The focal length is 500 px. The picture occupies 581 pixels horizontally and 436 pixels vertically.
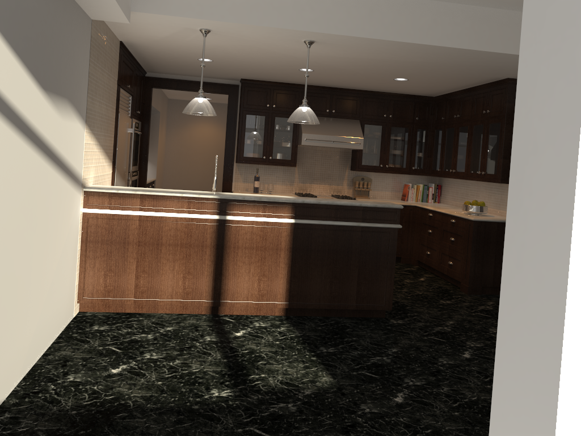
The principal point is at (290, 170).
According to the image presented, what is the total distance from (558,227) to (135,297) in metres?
4.16

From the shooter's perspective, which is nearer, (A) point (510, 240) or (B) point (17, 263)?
(A) point (510, 240)

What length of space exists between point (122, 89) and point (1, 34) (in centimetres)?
344

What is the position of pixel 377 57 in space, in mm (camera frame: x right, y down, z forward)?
(914, -1200, 5293)

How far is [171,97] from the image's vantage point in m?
10.7

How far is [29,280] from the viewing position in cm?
307

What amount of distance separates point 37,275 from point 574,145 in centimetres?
329

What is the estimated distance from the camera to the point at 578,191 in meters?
0.69

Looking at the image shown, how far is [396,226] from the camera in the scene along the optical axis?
4687 mm

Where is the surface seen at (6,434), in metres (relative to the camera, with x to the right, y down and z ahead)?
(-1.40, 1.30, 2.47)

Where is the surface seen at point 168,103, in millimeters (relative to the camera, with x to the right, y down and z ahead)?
(-2670, -1482, 10990)

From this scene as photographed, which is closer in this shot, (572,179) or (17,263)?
(572,179)

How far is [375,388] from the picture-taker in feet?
10.7

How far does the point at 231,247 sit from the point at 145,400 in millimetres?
1732

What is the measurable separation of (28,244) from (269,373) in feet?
5.72

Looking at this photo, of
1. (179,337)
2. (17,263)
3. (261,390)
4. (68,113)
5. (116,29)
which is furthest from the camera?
(116,29)

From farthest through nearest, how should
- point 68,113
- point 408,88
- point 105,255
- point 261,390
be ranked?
point 408,88, point 105,255, point 68,113, point 261,390

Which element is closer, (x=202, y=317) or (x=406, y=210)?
(x=202, y=317)

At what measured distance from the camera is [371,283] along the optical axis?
4694 millimetres

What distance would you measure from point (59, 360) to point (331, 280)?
7.64ft

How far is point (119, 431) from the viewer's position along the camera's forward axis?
2.57 metres

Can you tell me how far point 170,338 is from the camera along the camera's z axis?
12.7 feet

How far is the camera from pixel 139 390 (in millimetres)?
3009
